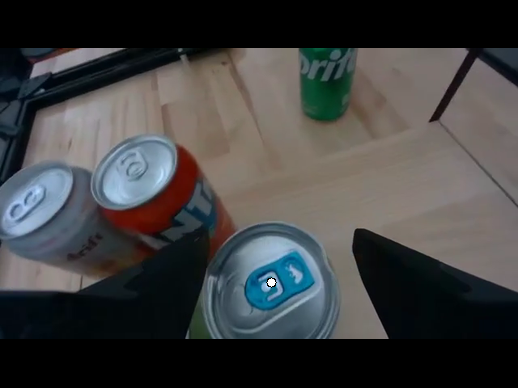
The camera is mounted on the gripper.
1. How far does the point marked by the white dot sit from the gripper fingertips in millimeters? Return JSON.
{"answer_mm": 19}
